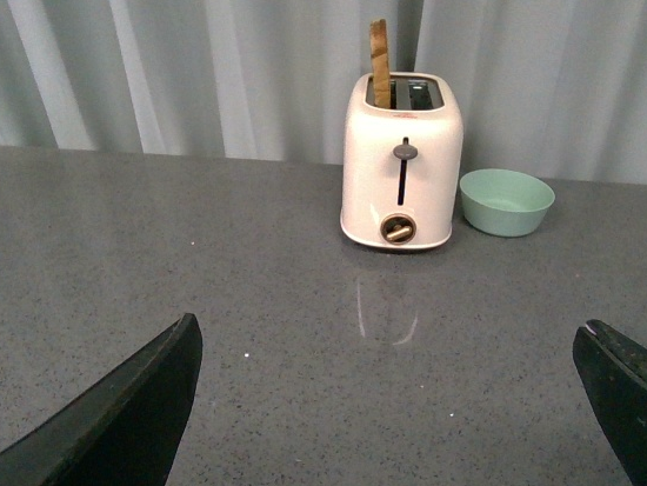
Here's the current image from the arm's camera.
Question: What's the z-distance of the spot at pixel [11, 59] from the camera?
Answer: 78.6 cm

Question: distance camera the spot at pixel [58, 443]
Answer: 6.6 cm

Question: farther from camera: the spot at pixel [171, 361] or the spot at pixel [639, 330]?
Answer: the spot at pixel [639, 330]

Question: Can you tell if the spot at pixel [474, 274] is more than 30 cm away from the camera? Return a boolean.
Answer: true

Question: Please report the distance between the lens and the spot at pixel [208, 214].
Answer: 64.4 cm

Question: Quick one: depth of the spot at pixel [351, 312]?
Answer: 47.4 cm

